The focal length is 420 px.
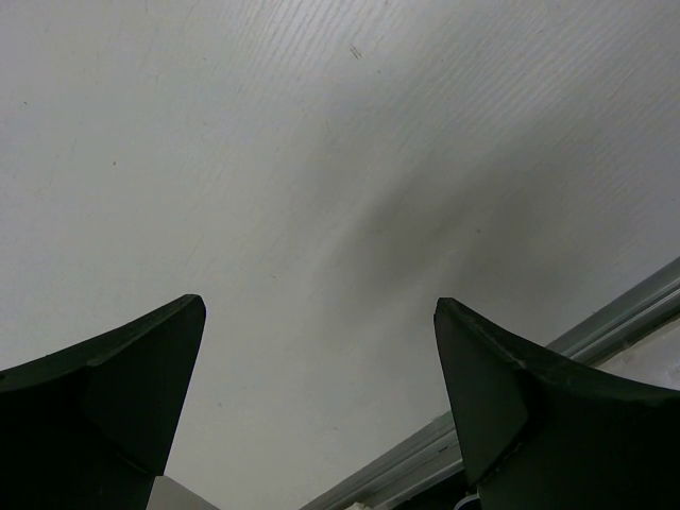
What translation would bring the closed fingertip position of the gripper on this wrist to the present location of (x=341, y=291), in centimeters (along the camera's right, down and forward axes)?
(1.2, 0.5, 12.9)

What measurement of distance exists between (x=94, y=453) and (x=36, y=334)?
0.365m

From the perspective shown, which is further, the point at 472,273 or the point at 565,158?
the point at 472,273

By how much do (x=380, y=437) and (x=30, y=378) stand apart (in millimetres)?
308

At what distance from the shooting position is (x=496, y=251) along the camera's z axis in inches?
9.51

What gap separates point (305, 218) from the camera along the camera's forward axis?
25.9 cm

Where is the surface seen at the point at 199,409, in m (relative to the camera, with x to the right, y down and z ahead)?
(-0.120, 0.136, 0.375)

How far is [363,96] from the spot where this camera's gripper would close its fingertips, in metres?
0.125

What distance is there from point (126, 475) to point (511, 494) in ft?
0.284

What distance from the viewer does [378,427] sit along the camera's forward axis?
0.335 m

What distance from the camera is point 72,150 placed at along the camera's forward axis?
0.272m

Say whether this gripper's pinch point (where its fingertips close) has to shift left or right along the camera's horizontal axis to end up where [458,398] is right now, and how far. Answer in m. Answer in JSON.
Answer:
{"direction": "right", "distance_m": 0.042}

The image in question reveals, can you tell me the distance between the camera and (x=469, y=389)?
113mm

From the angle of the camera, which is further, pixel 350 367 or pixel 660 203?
pixel 350 367

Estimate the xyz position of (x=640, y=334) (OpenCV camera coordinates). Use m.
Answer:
(0.183, 0.045, 0.245)

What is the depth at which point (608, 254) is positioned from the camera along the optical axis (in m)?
0.229

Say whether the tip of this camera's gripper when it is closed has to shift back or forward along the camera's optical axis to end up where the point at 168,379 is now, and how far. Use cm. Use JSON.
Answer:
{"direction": "back", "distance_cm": 2.9}

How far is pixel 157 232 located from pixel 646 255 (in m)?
0.300

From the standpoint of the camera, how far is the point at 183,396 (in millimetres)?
132

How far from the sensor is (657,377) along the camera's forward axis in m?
0.249

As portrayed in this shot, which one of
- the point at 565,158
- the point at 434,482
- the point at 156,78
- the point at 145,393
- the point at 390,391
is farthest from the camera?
the point at 434,482

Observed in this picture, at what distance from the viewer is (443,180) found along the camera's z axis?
0.229 m

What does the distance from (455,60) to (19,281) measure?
1.214 ft

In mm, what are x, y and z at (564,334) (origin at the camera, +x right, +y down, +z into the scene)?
(145, 47, 258)

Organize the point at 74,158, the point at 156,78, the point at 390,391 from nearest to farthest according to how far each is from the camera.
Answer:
1. the point at 156,78
2. the point at 74,158
3. the point at 390,391

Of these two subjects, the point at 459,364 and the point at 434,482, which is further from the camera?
the point at 434,482

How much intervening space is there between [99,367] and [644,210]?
25.1cm
